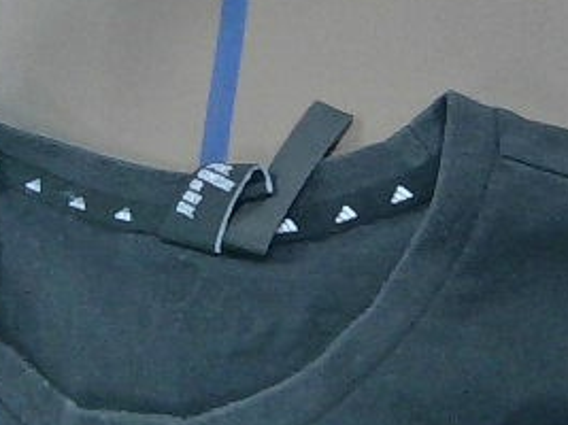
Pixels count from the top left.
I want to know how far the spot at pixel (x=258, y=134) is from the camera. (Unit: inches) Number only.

13.1

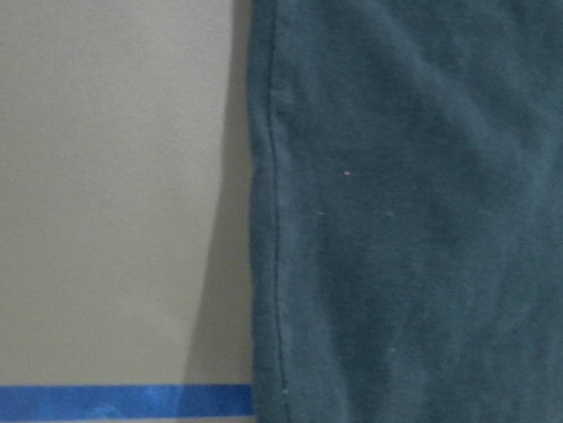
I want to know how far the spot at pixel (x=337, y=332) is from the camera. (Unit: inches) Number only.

6.4

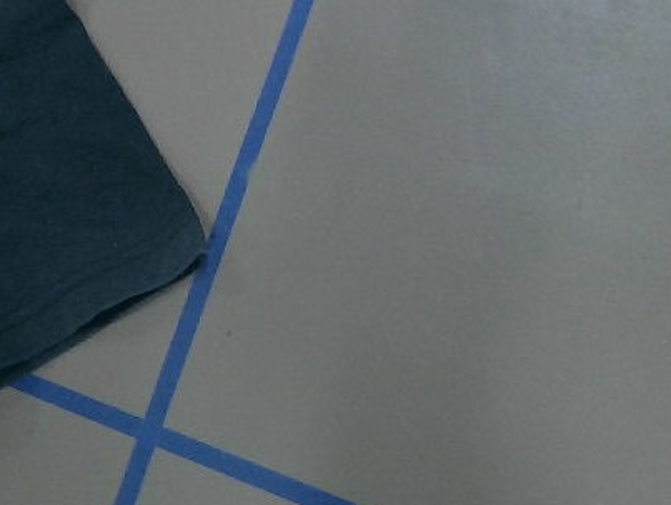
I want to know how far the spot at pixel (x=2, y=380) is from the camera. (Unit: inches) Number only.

15.1

